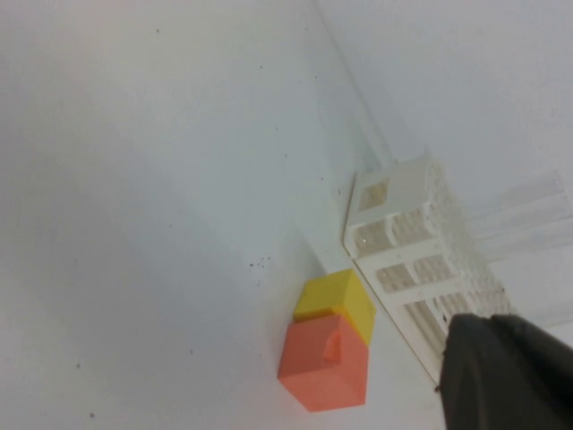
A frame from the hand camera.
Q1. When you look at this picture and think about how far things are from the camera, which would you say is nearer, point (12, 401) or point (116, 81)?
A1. Point (12, 401).

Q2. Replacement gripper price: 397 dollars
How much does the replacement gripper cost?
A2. The replacement gripper costs 397 dollars.

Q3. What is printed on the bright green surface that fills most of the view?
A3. The surface that fills most of the view isn't green; it is a pale grey with small dark specks.

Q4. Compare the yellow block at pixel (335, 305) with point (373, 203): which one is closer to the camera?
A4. The yellow block at pixel (335, 305).

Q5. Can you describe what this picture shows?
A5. A tilted view of a pale, speckled surface with a few coloured block-like shapes, a whitish rack-like object with openings beside them, and a dark shape at the lower right edge.

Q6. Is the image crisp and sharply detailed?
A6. No, it looks rather soft, with low contrast and little fine detail.

